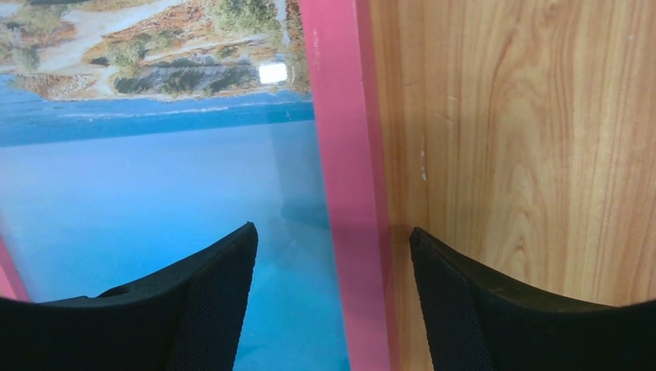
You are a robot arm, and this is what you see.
<question>i need the depth for the spot at pixel (181, 154)</question>
<answer>17.4 centimetres</answer>
<question>Distance of the spot at pixel (635, 298) from the lens?</question>
<answer>12.8 centimetres</answer>
<question>Is the spot at pixel (196, 44) more than 7 centimetres from where the picture was taken?</question>
<answer>yep</answer>
